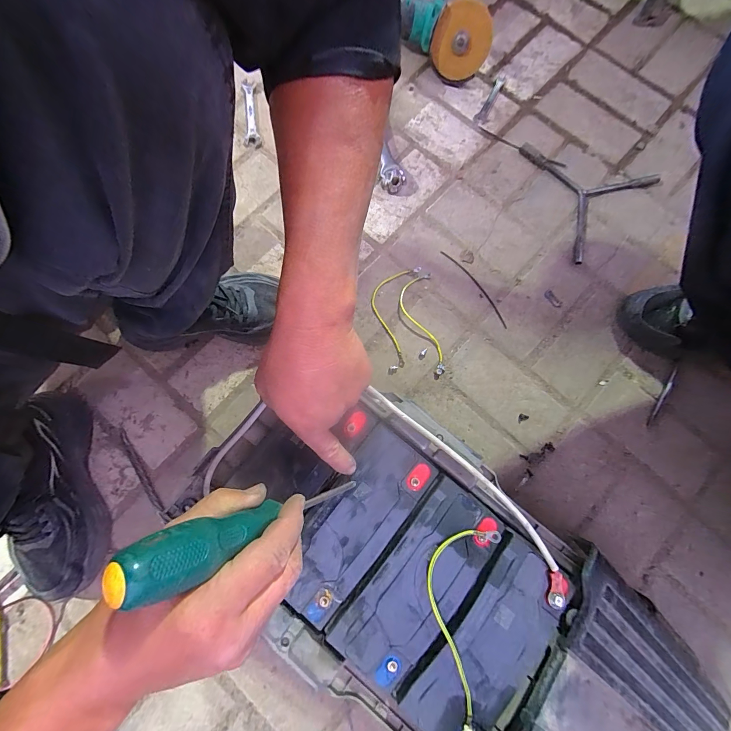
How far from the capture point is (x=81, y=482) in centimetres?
45.6

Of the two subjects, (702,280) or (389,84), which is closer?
(389,84)

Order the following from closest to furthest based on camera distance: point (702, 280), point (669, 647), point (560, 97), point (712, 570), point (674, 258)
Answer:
1. point (702, 280)
2. point (669, 647)
3. point (712, 570)
4. point (674, 258)
5. point (560, 97)

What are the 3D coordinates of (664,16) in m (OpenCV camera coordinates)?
(0.552, -0.644, 0.612)

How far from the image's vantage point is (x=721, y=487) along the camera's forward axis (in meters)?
0.47

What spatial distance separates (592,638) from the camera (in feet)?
0.95

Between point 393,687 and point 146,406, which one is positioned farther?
point 146,406

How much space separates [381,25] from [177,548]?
28.9cm

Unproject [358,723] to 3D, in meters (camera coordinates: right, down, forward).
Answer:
(-0.009, 0.456, 0.422)

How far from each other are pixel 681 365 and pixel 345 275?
1.856 feet

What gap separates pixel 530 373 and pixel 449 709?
16.07 inches

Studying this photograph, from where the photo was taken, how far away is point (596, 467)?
0.48 m

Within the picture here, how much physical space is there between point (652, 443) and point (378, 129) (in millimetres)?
566

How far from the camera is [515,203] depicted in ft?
1.87

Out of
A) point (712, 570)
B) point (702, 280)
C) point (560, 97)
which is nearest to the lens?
point (702, 280)

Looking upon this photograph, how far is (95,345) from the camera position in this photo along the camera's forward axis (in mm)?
297

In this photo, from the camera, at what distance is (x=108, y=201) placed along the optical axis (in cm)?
14.3

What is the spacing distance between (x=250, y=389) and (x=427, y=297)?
317 millimetres

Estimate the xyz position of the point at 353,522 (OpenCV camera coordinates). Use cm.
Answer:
(-1.1, 14.4, 30.6)

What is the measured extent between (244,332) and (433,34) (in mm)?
608

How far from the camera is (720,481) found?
471mm

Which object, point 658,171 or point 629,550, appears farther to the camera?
point 658,171

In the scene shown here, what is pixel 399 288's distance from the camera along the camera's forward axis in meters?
0.54
